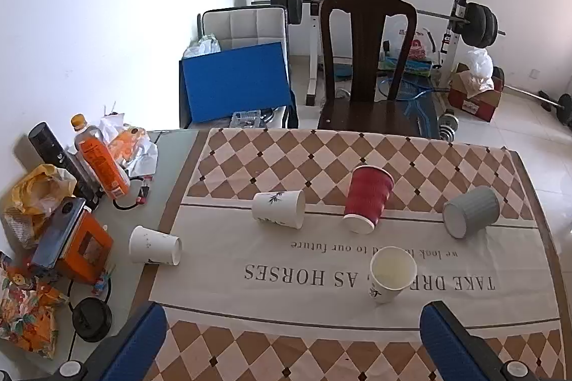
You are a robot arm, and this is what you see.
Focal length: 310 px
In the photo, is the white printed cup near (284, 208) right or left of the red ribbed cup near (371, 186)?
Left.
If the fingers spread to 1 inch, is the red ribbed cup near (371, 186) too wide for them? Answer yes or no.
Yes.
